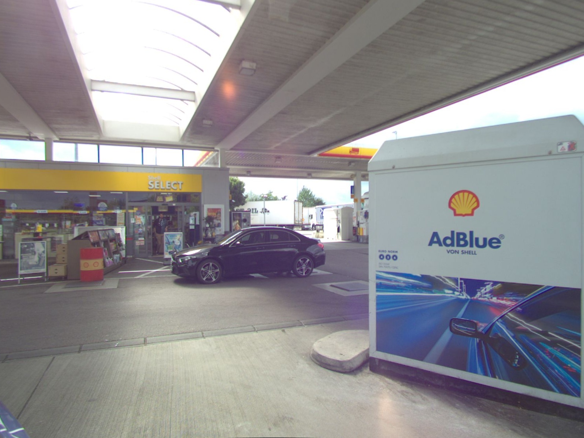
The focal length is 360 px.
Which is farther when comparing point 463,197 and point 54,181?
point 54,181

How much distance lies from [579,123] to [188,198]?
1942 cm

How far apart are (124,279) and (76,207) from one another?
1391 cm

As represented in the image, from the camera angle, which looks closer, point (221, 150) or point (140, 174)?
point (140, 174)

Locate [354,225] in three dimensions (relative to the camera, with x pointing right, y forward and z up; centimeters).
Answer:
(448, 2639, -47)

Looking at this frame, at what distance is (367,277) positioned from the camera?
1039cm

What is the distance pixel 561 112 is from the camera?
2882mm

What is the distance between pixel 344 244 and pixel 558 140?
2100 cm

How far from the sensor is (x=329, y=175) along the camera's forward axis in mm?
28880

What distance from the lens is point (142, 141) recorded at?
1582 cm

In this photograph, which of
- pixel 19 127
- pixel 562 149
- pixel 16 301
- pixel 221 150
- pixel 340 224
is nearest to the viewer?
pixel 562 149

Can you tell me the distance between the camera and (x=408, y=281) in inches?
379

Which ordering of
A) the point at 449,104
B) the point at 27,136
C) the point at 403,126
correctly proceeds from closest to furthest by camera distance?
the point at 449,104 → the point at 403,126 → the point at 27,136

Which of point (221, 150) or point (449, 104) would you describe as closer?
point (449, 104)

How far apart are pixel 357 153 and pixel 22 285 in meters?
16.5

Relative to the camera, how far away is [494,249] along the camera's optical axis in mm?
3101

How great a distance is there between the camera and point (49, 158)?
14367mm

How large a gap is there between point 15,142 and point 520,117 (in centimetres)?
1735

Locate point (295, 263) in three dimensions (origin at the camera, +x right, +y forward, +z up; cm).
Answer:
(11, 1032, -123)

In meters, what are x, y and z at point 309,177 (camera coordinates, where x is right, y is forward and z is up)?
(1.33, 28.07, 3.13)

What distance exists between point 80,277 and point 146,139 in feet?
24.3

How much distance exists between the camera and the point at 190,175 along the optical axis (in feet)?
54.1

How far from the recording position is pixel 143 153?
53.2ft
